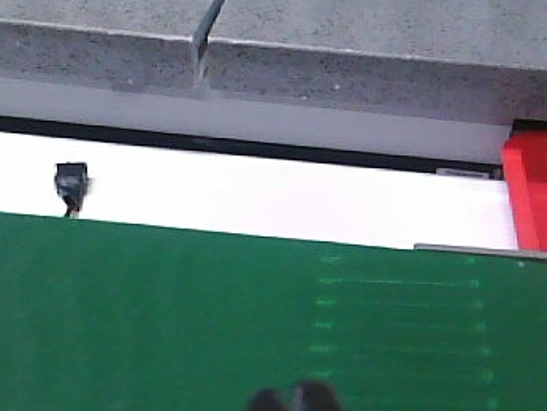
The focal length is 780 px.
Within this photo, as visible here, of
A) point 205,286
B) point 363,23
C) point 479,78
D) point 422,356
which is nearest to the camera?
point 422,356

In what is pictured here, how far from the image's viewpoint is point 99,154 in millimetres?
585

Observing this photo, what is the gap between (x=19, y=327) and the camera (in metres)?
0.354

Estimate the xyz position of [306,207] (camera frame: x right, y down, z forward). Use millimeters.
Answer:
(23, 1, 541)

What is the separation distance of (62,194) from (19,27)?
0.381 ft

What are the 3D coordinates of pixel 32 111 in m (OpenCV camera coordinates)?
(-0.183, -0.071, 0.602)

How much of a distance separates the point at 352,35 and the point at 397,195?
11.6 centimetres

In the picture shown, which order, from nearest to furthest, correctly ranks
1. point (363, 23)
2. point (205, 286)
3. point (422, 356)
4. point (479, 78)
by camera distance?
point (422, 356) < point (205, 286) < point (479, 78) < point (363, 23)

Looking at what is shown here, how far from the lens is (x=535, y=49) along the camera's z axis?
0.532 m

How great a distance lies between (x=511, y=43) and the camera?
0.538m

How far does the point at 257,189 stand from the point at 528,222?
18.6 cm

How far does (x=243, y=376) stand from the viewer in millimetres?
335

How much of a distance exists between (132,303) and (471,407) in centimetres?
16.0

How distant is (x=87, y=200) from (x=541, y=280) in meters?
0.306

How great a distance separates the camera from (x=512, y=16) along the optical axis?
22.57 inches

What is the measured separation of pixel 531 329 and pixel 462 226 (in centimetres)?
17.5

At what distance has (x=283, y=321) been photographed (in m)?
0.361

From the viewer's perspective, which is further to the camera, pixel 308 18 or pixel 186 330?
pixel 308 18

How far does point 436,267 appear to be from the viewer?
39.2cm

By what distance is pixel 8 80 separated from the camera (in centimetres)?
58.6

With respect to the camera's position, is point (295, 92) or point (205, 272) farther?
point (295, 92)

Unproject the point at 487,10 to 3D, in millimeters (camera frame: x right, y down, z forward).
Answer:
(157, -143, 579)
